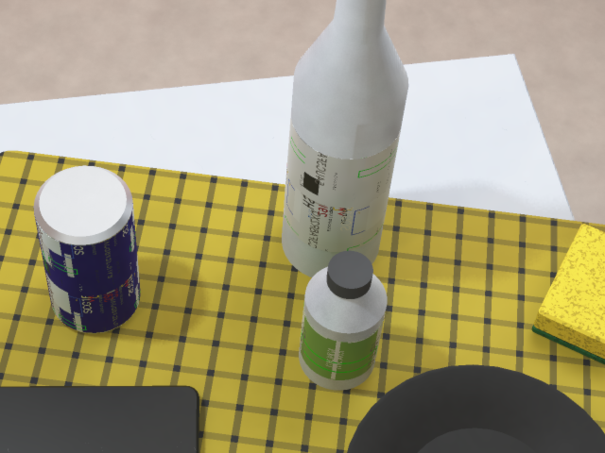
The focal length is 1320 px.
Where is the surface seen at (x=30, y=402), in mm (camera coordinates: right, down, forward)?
(-189, 122, 914)

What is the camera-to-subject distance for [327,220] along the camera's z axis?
0.94 metres

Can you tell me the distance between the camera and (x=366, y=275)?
2.845ft

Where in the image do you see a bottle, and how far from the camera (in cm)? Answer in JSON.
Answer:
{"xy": [342, 322], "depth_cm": 87.9}

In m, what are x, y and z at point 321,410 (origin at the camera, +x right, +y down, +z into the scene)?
(0.014, 0.130, 0.937)

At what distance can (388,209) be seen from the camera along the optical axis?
1.04 m

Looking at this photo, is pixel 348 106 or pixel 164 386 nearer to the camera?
pixel 348 106

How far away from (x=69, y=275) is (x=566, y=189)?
1088mm

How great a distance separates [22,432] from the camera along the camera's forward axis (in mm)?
900

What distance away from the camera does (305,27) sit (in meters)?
2.00

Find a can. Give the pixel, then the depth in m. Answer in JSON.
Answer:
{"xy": [89, 247], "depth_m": 0.868}

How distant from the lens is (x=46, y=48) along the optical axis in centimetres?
194.4

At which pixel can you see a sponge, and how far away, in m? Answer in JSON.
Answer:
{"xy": [594, 293], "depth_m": 0.973}

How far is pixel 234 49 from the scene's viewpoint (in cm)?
196.3

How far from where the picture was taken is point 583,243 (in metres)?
1.00

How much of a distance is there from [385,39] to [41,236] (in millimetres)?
264

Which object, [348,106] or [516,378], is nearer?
[348,106]

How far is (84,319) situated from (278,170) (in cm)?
21.2

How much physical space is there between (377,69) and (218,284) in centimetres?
24.1
